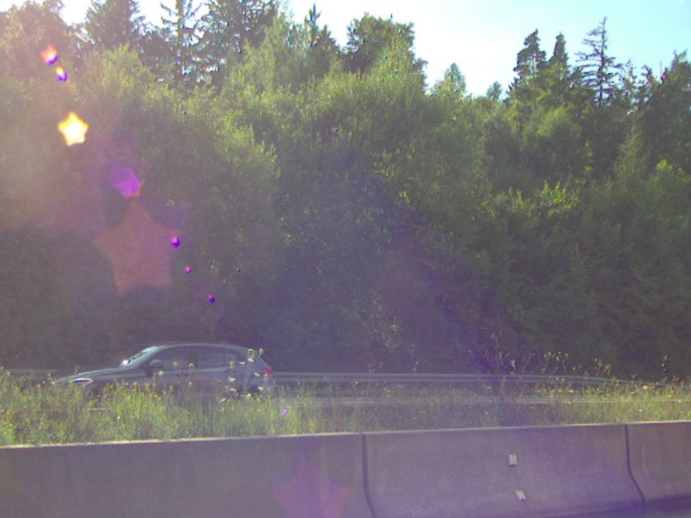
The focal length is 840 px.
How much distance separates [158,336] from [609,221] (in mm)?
27138

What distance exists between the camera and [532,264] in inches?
1737

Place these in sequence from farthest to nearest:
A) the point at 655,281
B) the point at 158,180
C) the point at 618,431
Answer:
the point at 655,281
the point at 158,180
the point at 618,431

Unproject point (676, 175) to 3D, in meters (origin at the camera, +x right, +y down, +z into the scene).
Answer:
(19.84, -4.64, 54.29)

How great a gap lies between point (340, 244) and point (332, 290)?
354 cm

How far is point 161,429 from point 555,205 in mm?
41831

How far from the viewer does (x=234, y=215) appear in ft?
99.6

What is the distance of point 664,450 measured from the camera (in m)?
9.57

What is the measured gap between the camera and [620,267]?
150ft

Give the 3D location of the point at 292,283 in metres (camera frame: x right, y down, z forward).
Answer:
(-2.21, 0.97, 34.62)

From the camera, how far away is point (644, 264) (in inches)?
1863

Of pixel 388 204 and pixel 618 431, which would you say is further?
pixel 388 204

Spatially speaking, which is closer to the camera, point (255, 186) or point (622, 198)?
point (255, 186)

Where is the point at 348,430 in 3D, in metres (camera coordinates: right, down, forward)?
(0.03, 1.40, 7.08)

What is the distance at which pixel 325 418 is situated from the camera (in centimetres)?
765

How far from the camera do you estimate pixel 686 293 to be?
158 feet

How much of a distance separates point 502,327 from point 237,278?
45.8 feet

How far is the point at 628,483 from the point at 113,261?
21.8m

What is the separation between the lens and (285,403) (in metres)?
8.30

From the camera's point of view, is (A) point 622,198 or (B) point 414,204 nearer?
(B) point 414,204

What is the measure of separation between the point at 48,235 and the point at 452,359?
62.6ft

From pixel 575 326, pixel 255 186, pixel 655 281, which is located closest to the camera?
pixel 255 186

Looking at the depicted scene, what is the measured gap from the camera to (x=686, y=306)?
48.7 metres
